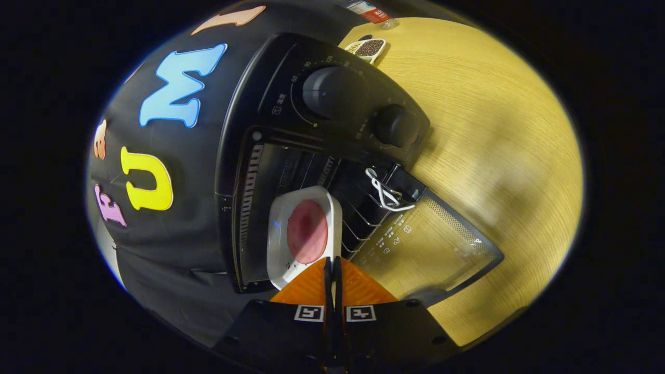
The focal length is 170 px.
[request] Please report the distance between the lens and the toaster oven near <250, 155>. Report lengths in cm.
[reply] 8.9 cm
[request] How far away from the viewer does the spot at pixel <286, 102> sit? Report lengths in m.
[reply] 0.077 m
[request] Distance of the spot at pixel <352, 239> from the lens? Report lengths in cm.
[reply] 18.2 cm
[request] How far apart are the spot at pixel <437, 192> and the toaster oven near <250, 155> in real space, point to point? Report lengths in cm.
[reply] 17.3 cm
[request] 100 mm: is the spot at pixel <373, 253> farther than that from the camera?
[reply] yes
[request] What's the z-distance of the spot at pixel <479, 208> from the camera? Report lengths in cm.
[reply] 11.4 cm
